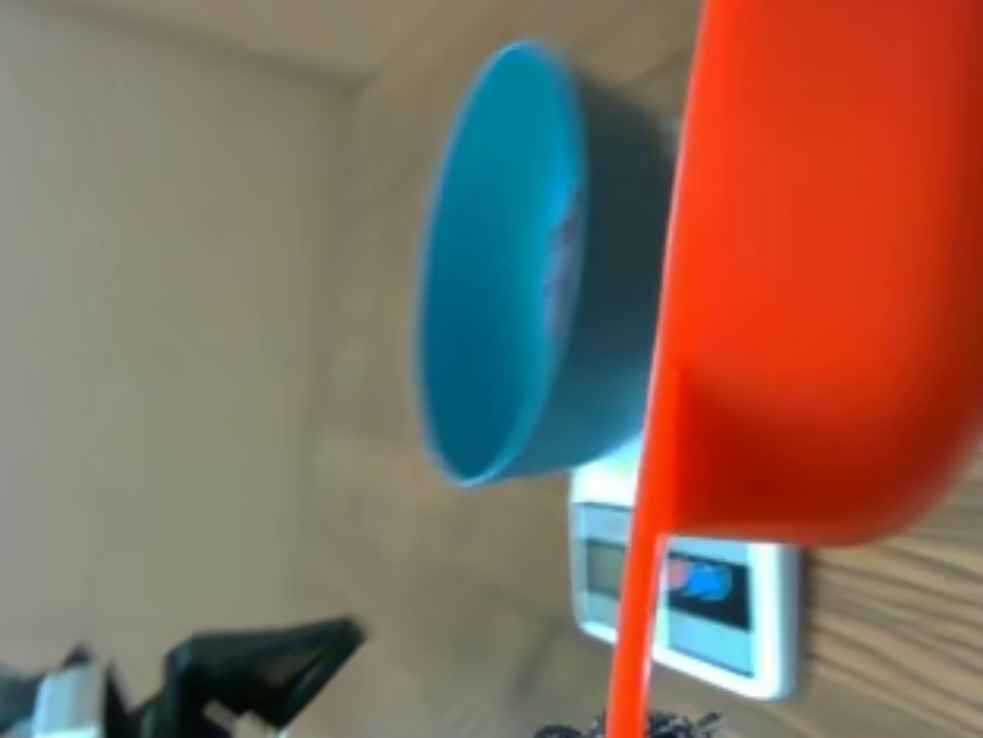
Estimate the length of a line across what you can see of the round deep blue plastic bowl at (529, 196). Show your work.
Real span ≈ 13.9 cm
Opposite edges: (518, 475), (564, 60)
Span in the image = √((564 - 518)² + (475 - 60)²) = 418 px
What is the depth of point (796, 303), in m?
0.093
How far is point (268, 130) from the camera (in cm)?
105.7
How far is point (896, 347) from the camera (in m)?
0.093
